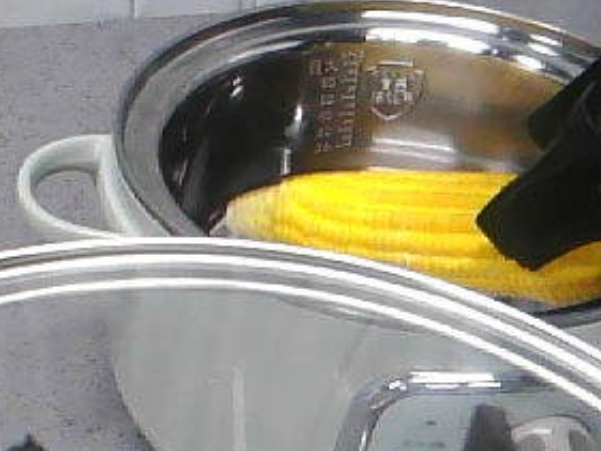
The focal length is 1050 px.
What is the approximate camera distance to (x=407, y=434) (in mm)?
274

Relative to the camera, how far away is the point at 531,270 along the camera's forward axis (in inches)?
15.09

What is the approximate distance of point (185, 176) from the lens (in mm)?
429

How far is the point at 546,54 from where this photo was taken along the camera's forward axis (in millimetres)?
478

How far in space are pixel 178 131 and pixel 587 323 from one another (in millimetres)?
184

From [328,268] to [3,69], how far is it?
55.8cm

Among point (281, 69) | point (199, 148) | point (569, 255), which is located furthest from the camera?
point (281, 69)

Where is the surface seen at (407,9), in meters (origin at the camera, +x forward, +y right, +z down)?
(0.495, 0.049, -0.100)

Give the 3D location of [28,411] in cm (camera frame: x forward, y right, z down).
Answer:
(44.8, -11.7, 8.0)

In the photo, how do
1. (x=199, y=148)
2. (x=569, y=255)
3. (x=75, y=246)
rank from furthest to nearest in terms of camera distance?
1. (x=199, y=148)
2. (x=569, y=255)
3. (x=75, y=246)

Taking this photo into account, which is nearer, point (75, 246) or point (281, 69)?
point (75, 246)

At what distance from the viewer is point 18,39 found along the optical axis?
2.419 ft

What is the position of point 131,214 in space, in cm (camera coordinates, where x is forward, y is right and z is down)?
(36.3, -5.9, -0.4)

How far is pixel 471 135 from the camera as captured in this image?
0.503 meters

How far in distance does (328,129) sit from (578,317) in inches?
8.39

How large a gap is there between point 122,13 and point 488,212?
468 millimetres

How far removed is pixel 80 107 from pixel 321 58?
0.232m

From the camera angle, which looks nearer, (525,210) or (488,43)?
(525,210)

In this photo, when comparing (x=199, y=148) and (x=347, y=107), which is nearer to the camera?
(x=199, y=148)

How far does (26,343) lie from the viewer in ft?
1.595

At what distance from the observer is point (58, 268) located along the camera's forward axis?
7.15 inches

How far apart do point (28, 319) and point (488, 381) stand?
1.080 feet

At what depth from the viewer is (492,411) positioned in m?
0.126
